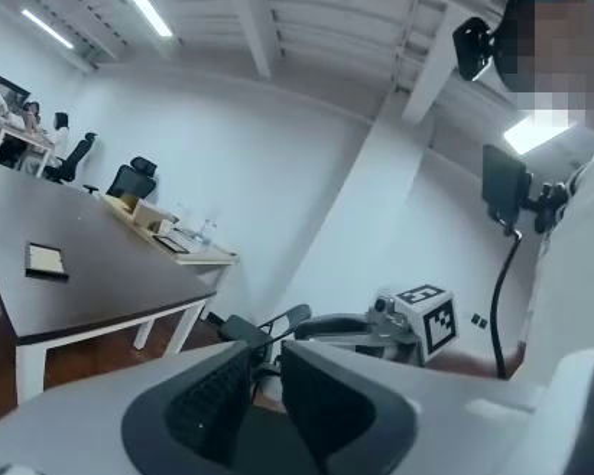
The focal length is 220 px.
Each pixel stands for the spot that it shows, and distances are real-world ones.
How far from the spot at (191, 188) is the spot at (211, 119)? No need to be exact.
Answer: 0.8 m
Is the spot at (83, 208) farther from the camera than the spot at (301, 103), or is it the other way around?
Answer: the spot at (301, 103)
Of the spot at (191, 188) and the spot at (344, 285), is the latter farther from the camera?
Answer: no
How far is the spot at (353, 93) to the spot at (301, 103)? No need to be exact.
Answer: 0.5 m
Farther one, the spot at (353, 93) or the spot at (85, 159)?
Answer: the spot at (85, 159)
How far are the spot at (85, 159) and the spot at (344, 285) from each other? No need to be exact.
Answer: 3.8 m
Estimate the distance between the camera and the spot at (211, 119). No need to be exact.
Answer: 2.1 m
